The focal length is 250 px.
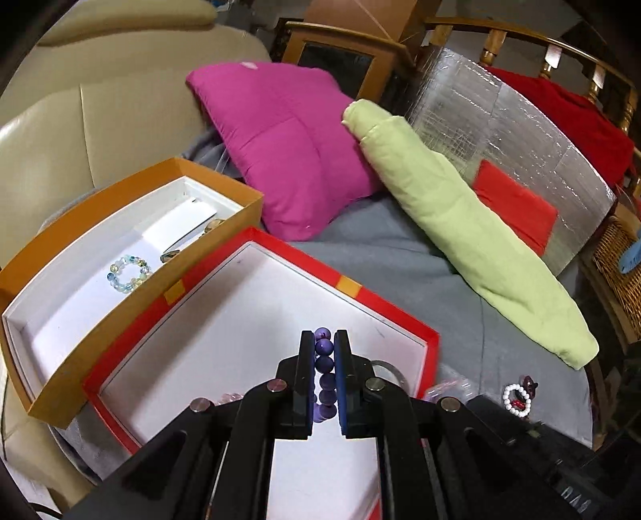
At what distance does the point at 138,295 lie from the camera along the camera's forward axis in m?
0.17

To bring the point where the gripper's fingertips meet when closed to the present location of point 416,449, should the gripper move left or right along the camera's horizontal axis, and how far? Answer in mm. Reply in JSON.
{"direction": "right", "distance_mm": 26}

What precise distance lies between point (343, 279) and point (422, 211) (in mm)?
221

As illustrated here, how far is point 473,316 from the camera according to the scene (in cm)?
36.3

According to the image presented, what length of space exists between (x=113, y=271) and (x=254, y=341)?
19.1 cm

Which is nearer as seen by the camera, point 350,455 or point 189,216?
point 350,455

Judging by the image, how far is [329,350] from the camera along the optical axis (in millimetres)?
118

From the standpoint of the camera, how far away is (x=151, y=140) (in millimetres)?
297

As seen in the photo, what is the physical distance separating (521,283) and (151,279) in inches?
23.38

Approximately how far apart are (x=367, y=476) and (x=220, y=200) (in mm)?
364

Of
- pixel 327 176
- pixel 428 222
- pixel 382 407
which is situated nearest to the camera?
pixel 382 407

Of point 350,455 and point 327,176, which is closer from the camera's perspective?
point 350,455

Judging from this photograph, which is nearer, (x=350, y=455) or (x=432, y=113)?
(x=350, y=455)

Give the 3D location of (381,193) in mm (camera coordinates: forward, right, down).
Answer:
(473, 127, -167)

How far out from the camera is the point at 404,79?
689mm

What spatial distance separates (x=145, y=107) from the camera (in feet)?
0.88

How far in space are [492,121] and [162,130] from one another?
1041 mm

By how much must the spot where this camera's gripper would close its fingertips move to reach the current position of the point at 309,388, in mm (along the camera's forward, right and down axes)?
(-52, -3, 5)

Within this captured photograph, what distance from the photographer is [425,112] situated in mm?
750

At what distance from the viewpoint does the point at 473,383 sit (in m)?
0.27

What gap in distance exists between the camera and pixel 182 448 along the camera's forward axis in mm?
50

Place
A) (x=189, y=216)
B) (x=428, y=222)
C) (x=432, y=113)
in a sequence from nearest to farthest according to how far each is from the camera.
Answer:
(x=189, y=216), (x=428, y=222), (x=432, y=113)

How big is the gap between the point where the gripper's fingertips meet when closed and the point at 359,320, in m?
0.15

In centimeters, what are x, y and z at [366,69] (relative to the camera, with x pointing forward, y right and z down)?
(59.9, 15.5, -68.7)

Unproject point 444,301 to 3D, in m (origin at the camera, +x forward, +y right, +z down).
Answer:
(0.361, 0.201, 0.043)

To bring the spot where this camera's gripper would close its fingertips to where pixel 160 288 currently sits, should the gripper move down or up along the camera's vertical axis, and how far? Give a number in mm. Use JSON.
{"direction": "up", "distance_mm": 22}

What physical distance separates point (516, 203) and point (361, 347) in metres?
0.90
